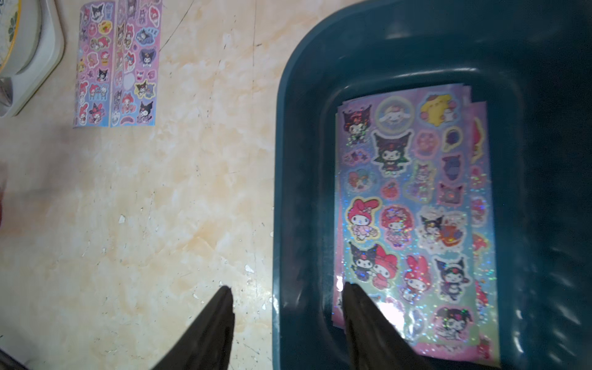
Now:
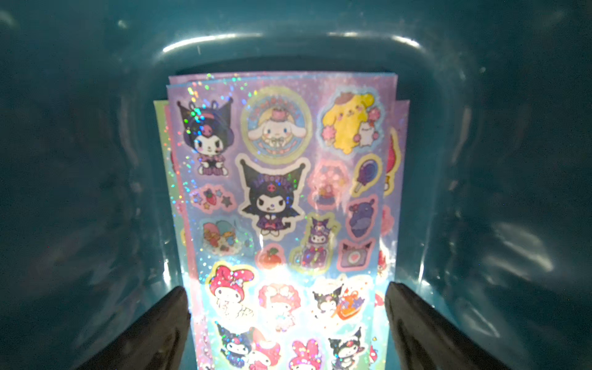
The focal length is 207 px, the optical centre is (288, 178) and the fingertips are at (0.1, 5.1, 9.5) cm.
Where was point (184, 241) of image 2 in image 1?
[337, 186]
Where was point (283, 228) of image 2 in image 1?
[398, 169]
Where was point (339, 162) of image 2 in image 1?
[432, 131]
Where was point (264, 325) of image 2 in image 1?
[385, 241]
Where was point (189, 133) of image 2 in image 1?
[347, 124]
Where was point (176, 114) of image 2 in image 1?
[341, 117]
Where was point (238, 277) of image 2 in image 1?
[368, 206]
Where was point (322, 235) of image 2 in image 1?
[425, 175]
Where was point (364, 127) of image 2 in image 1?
[447, 111]
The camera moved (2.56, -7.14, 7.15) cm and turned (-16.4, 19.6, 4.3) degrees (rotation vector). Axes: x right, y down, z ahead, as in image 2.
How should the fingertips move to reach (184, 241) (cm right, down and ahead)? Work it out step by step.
Same point in image 1: (337, 186)
Lens distortion: small
With the camera's turn undone = (337, 186) rotated by (16.4, -19.6, -4.3) degrees = (263, 125)
Disparity in y = 125 - 241 = -116 px
Pixels from centre = 125 - 178 = -53 px
Depth = (focal length * move down - pixels from centre * move ahead) / disparity = (207 * (-7.14) - (-53) * 7.15) / (-116) = (-1477.98 - (-378.95)) / (-116) = -1099.03 / (-116) = 9.5 cm
Right of the camera ≈ -4.8 cm
Down from the camera ≈ 2.7 cm
From the fingertips = (right, down, depth) - fingertips = (-4.8, 2.7, 9.5) - (0.1, 5.1, 9.5) = (-4.9, -2.4, 0.0) cm
Between the fingers? no
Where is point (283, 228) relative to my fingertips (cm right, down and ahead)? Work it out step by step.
Same point in image 1: (398, 169)
Lens distortion: small
With the camera's turn undone = (398, 169) rotated by (16.4, -19.6, -4.3) degrees = (319, 106)
Disparity in y = 106 - 228 = -122 px
Pixels from centre = 106 - 178 = -72 px
Depth = (focal length * move down - pixels from centre * move ahead) / disparity = (207 * (-7.14) - (-72) * 7.15) / (-122) = (-1477.98 - (-514.8)) / (-122) = -963.18 / (-122) = 7.9 cm
Right of the camera = (x - centre x) * depth / focal length = (283 - 288) * 7.9 / 207 = -0.2 cm
Down from the camera = (y - centre y) * depth / focal length = (228 - 178) * 7.9 / 207 = 1.9 cm
From the fingertips = (right, down, depth) - fingertips = (-0.2, 1.9, 7.9) - (0.1, 5.1, 9.5) = (-0.3, -3.2, -1.6) cm
Between the fingers? no
